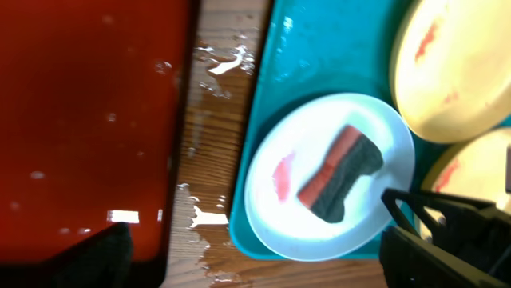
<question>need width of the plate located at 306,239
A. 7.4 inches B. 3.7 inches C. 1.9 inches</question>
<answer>A</answer>
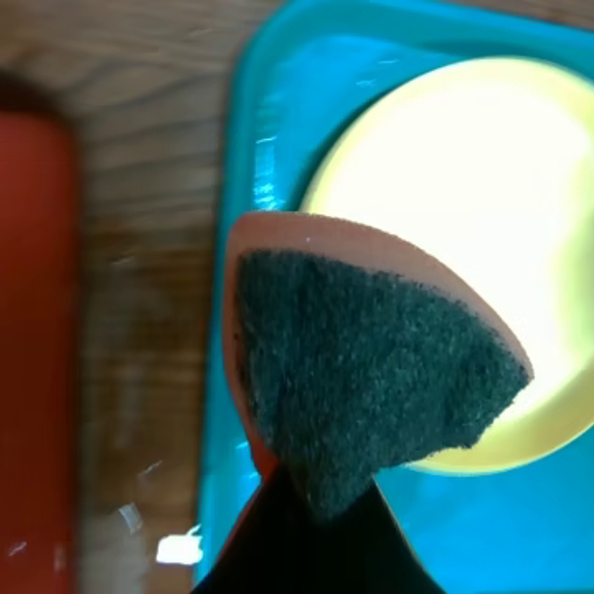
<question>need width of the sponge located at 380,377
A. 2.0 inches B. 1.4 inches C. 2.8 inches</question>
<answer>B</answer>
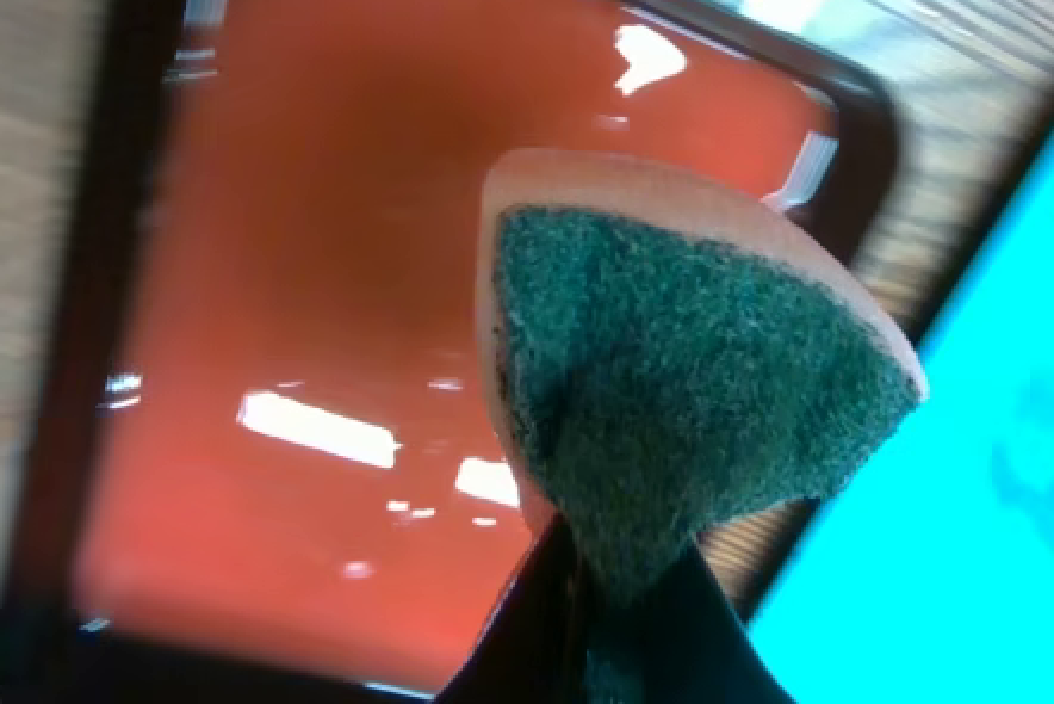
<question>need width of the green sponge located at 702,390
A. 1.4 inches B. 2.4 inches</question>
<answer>A</answer>
